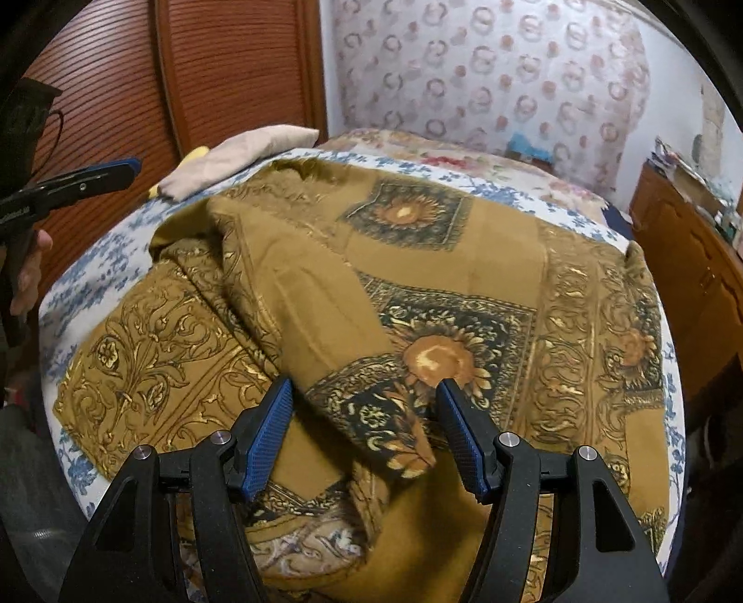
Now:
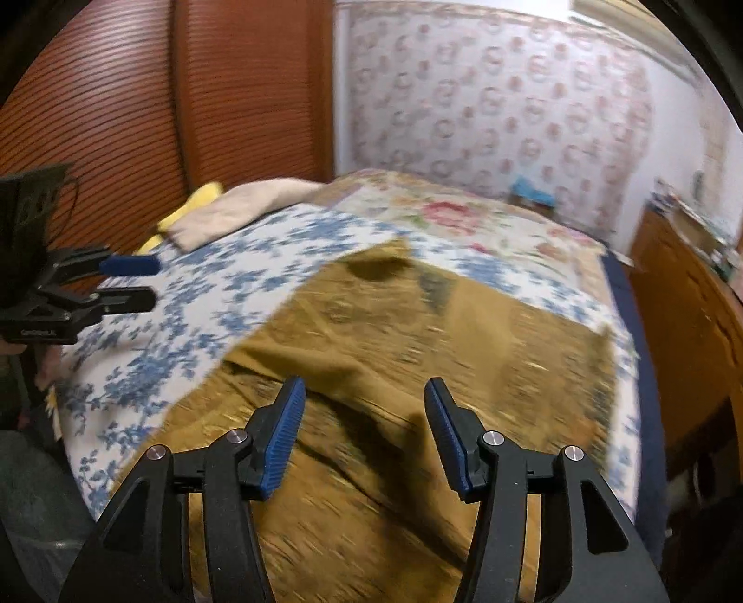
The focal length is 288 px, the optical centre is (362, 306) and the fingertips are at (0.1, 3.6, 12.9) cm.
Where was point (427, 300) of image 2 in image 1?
[443, 215]
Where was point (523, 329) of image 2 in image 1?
[551, 241]
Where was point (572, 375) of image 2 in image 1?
[613, 284]
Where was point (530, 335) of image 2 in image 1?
[560, 246]
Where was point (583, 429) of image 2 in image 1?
[636, 342]
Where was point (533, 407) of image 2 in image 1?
[580, 312]
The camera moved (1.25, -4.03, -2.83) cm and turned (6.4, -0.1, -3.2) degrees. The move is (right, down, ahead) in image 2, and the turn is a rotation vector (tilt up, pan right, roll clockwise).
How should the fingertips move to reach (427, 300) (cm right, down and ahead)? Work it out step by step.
Same point in image 1: (443, 215)
Lens distortion: too large to triangulate
Depth ≈ 25.6 cm
Right of the camera = (x − centre x) × depth ÷ focal length = (427 − 362) × 25.6 ÷ 288 = 5.8 cm
Down from the camera = (y − centre y) × depth ÷ focal length = (300 − 306) × 25.6 ÷ 288 = -0.5 cm
Offset = (right, down, depth) − fingertips = (5.8, -0.5, 25.6) − (0.1, 3.6, 12.9) = (5.7, -4.1, 12.7) cm
Between the fingers? no
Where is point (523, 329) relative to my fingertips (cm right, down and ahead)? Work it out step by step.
Same point in image 1: (551, 241)
Lens distortion: too large to triangulate
Depth ≈ 21.5 cm
Right of the camera ≈ 13.6 cm
Down from the camera ≈ 1.9 cm
Offset = (right, down, depth) − fingertips = (13.6, 1.9, 21.5) − (0.1, 3.6, 12.9) = (13.5, -1.7, 8.6) cm
Between the fingers? no
